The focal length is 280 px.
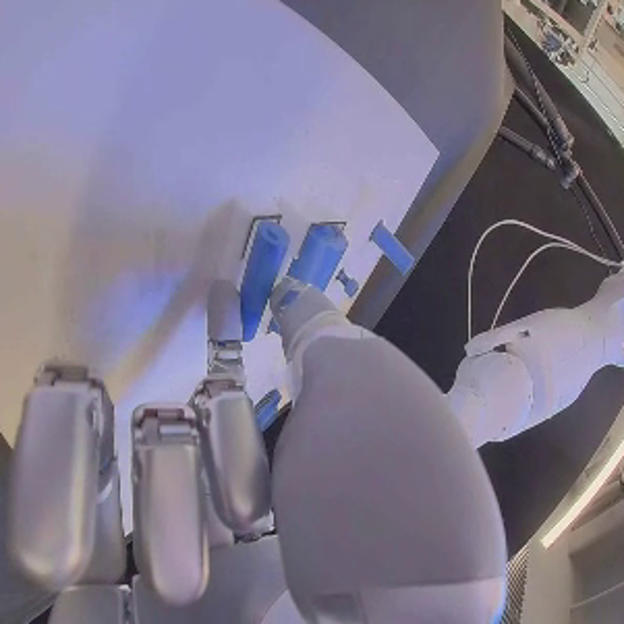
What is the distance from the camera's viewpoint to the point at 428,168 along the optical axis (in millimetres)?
299

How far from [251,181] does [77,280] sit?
0.076m

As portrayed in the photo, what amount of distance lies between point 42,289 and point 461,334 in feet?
2.664

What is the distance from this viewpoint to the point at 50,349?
0.072 metres

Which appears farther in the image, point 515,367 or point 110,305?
point 515,367

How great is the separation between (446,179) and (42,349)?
1.620 ft

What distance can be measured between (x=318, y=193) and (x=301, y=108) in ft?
0.170

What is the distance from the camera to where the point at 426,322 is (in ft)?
2.444

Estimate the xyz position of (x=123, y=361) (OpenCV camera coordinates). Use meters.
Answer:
(-0.087, 0.016, 0.109)

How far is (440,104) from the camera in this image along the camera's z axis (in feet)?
0.734

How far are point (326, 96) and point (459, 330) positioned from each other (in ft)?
2.334

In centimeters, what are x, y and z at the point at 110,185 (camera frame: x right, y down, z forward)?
(-5.8, -3.3, 6.8)

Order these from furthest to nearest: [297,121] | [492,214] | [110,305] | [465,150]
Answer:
[492,214]
[465,150]
[297,121]
[110,305]

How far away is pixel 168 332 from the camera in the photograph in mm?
127

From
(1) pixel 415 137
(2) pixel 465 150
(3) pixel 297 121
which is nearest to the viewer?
(3) pixel 297 121

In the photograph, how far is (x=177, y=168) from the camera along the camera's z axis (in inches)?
3.33

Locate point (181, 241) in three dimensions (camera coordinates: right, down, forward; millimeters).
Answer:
(-51, -24, 103)

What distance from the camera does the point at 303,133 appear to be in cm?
12.4

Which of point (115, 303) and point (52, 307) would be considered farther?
point (115, 303)

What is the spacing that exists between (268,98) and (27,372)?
12.1 cm

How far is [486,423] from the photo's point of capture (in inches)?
11.14

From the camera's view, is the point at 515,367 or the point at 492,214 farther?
the point at 492,214

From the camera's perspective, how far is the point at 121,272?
3.41 inches
